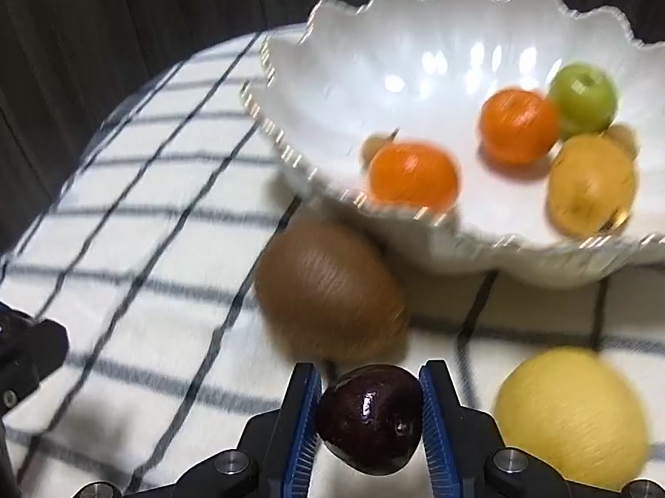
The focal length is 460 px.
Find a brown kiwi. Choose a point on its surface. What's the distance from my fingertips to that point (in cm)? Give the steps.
Where the fingertips would meet: pixel (371, 381), depth: about 12.9 cm
Brown kiwi: pixel (330, 299), depth: about 16.6 cm
Forward = object depth - fingertip depth = 16.6 - 12.9 = 3.7 cm
Right of the fingertips: about -1.5 cm
Down from the fingertips: about -2.1 cm
Distance = sqrt(forward^2 + right^2 + down^2) = sqrt(3.7^2 + (-1.5)^2 + (-2.1)^2) = 4.5 cm
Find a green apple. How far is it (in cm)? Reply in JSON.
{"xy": [581, 91], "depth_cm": 24.5}
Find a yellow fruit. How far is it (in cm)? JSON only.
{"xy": [568, 409], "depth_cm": 12.4}
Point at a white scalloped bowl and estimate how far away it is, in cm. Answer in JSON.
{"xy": [412, 64], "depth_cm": 32.2}
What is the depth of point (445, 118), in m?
0.296
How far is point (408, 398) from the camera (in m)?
0.108
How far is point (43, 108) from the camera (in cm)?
75.0
